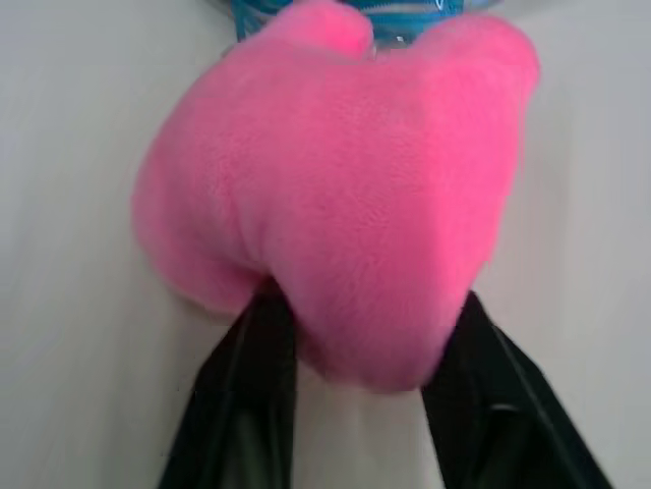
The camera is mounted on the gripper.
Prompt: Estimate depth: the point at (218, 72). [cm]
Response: 8.6cm

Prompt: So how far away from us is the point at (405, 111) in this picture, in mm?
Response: 65mm

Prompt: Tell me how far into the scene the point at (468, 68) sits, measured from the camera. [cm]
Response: 7.4cm

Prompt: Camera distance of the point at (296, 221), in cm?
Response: 6.5cm

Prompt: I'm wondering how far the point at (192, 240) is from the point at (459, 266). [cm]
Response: 5.6cm

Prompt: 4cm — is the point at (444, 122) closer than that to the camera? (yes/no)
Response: No

